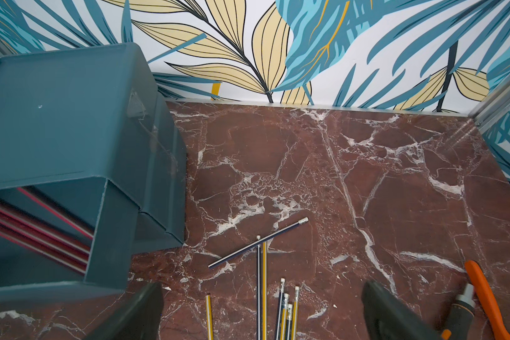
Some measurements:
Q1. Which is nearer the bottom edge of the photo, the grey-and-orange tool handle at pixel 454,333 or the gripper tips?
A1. The grey-and-orange tool handle at pixel 454,333

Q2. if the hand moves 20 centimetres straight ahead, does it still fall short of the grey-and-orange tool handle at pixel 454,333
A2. No

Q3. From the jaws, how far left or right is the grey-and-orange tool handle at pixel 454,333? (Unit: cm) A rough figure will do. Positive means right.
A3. 26

